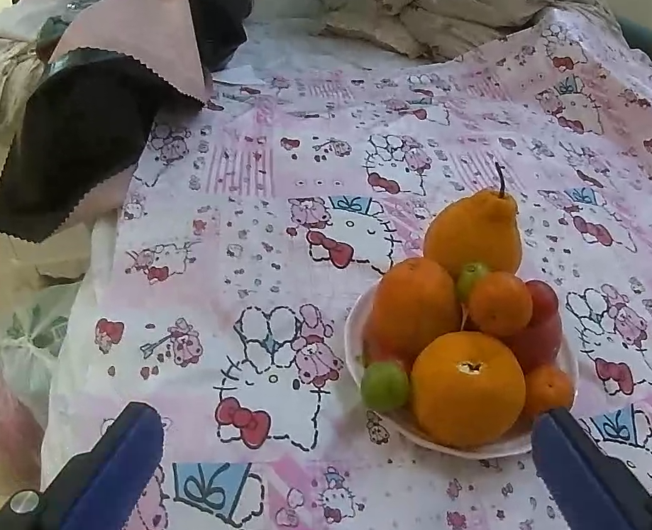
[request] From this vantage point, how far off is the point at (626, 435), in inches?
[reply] 11.3 in
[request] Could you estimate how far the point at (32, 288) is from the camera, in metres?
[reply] 0.901 m
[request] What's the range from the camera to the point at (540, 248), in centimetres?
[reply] 46.4 cm
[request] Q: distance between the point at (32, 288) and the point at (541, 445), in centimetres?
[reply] 112.1 cm
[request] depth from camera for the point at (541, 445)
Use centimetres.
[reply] 9.8 cm
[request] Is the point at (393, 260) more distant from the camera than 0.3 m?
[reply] yes
